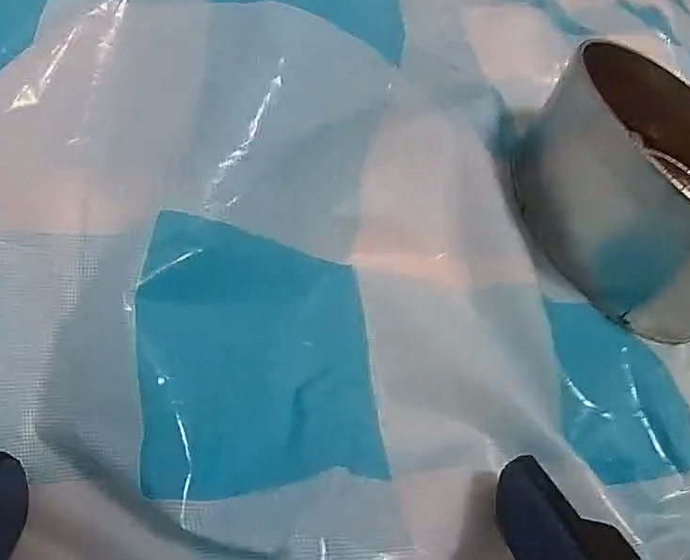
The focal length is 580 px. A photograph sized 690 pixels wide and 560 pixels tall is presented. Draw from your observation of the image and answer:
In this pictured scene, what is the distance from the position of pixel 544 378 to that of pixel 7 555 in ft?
0.420

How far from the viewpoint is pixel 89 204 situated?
0.099m

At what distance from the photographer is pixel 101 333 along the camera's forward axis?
0.099m

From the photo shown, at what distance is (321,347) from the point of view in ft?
0.403

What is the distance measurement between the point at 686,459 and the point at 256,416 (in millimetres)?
126

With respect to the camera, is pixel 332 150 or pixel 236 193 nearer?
pixel 236 193

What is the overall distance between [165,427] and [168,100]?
64 millimetres

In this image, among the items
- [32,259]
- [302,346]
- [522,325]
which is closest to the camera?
[32,259]

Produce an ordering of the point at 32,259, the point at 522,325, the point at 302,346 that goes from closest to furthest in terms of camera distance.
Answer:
the point at 32,259, the point at 302,346, the point at 522,325

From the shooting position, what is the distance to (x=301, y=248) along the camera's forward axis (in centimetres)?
12.4

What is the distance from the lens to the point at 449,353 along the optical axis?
0.137m

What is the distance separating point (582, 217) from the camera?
164 mm

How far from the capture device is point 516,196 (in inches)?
7.16

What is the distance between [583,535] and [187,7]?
0.136 metres

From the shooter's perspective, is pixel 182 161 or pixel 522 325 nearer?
pixel 182 161

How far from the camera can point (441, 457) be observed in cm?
12.1

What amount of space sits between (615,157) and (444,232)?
0.054m

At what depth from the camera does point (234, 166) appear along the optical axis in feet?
0.362

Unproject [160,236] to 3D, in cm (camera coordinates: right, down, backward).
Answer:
(-3.4, -0.8, -10.3)

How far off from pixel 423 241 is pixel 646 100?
0.433 feet

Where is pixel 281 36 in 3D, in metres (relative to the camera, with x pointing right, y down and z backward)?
(-0.013, -0.057, -0.127)

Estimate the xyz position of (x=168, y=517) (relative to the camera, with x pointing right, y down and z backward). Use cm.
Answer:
(-3.1, 4.3, -9.4)
